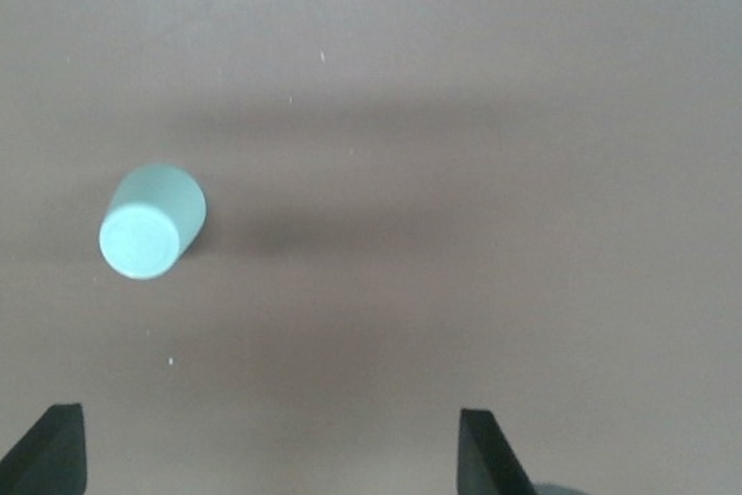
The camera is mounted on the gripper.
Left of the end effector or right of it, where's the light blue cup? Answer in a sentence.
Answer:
Aligning the TCP with the light blue cup requires a shift to the left.
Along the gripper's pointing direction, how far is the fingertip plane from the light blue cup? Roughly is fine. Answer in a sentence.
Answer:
The approach depth from the fingertips to the light blue cup is about 283 millimeters.
